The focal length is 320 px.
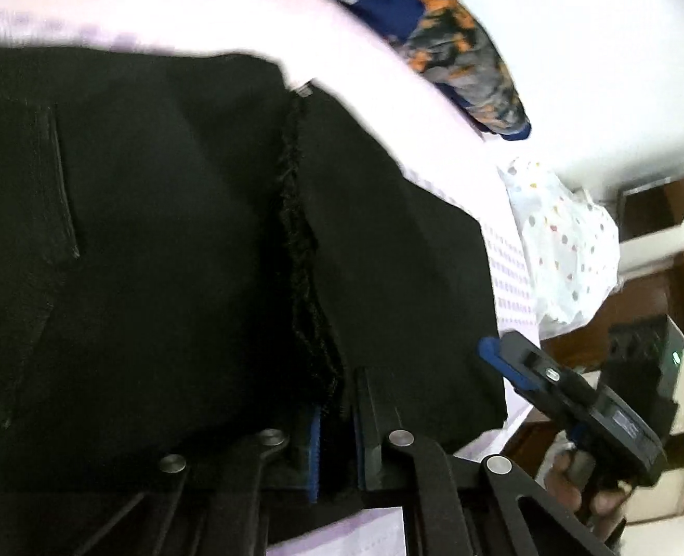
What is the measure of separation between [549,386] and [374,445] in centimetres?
13.2

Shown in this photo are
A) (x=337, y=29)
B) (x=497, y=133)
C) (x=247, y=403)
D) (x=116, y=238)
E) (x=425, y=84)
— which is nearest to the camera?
(x=116, y=238)

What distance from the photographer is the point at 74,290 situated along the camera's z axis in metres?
0.077

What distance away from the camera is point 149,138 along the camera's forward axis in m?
0.099

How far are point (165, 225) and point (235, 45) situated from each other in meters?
0.157

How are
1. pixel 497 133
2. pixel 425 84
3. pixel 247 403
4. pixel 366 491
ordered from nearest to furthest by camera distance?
pixel 366 491 → pixel 247 403 → pixel 425 84 → pixel 497 133

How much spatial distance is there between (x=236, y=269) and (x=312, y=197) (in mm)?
52

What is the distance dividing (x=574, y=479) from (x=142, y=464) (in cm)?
24.3

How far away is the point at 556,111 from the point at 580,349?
1.986m

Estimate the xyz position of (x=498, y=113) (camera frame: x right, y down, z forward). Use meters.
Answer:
(0.297, -0.316, 0.499)

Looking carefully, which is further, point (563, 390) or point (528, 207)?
point (528, 207)

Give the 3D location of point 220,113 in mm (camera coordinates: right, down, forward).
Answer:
(-56, -78, 128)

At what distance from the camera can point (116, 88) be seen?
3.48 inches

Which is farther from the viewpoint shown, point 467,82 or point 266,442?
point 467,82

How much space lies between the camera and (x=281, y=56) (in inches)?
7.88

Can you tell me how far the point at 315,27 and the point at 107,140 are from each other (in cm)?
26.2

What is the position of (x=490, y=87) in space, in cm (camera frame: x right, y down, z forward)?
(25.4, -32.7, 43.3)

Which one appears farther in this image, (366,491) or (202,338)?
(202,338)

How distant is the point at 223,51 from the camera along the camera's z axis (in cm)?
16.3

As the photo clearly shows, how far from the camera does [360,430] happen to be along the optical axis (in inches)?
3.29

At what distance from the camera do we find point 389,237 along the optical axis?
0.193 meters

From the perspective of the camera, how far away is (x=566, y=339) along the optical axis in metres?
1.977

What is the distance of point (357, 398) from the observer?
0.099 m
